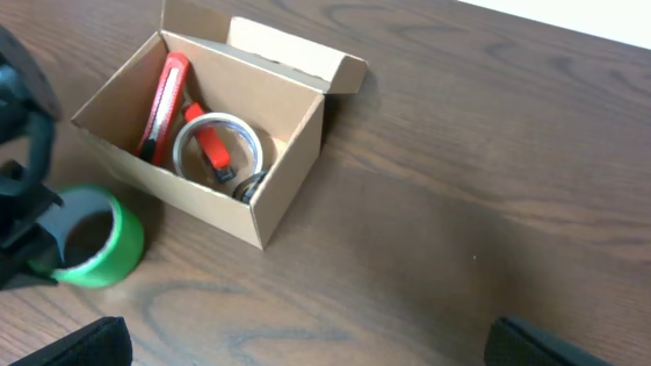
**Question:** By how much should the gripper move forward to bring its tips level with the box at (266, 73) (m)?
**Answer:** 0.321

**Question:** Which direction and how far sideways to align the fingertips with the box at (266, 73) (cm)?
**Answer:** left: 4.1

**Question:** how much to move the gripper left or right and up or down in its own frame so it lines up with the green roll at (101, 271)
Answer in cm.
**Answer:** left: 17.8, down: 11.4

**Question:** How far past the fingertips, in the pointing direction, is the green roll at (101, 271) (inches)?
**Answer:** 7.9

